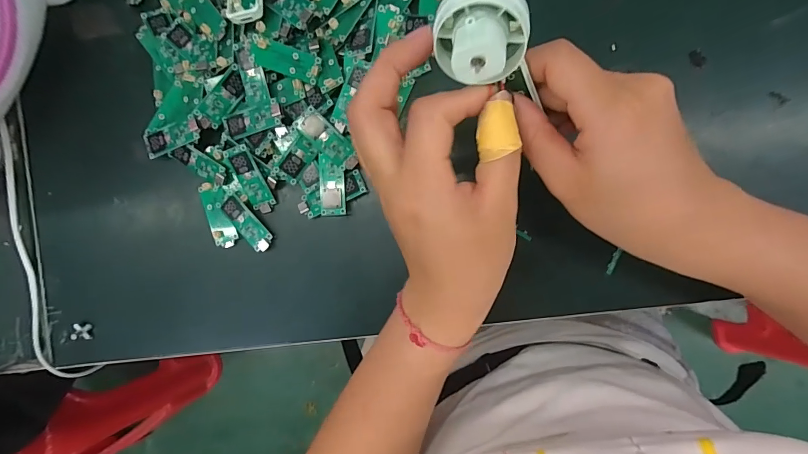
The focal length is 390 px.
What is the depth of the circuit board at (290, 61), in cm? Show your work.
Opposite edges: (249, 44), (320, 71)
True size ≈ 5.2 cm
Apparent size = √((320 - 249)² + (71 - 44)²) = 76 px
Distance = focal length × true size / apparent size = 390 × 5.2 / 76 = 26.7 cm
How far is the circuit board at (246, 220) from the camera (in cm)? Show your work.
Opposite edges: (222, 189), (271, 244)
True size ≈ 5.5 cm
Apparent size = √((271 - 222)² + (244 - 189)²) = 74 px
Distance = focal length × true size / apparent size = 390 × 5.5 / 74 = 29.0 cm
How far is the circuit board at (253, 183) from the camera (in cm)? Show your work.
Opposite edges: (232, 147), (268, 212)
True size ≈ 5.4 cm
Apparent size = √((268 - 232)² + (212 - 147)²) = 74 px
Distance = focal length × true size / apparent size = 390 × 5.4 / 74 = 28.5 cm
